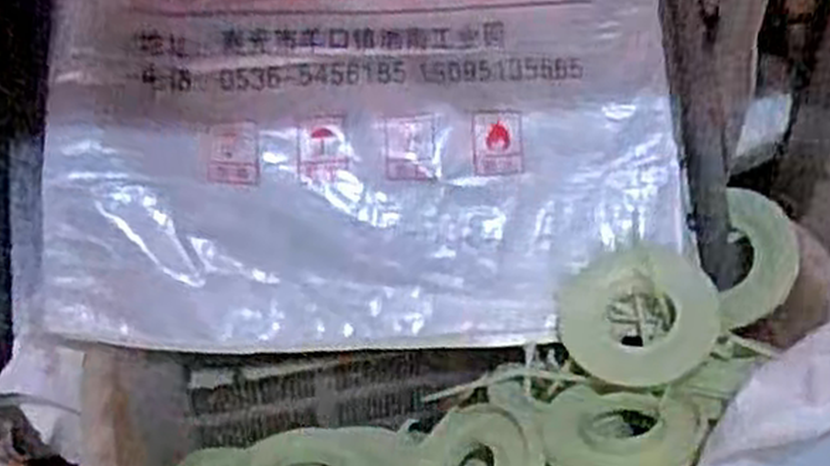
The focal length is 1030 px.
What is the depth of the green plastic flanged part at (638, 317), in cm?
89.5
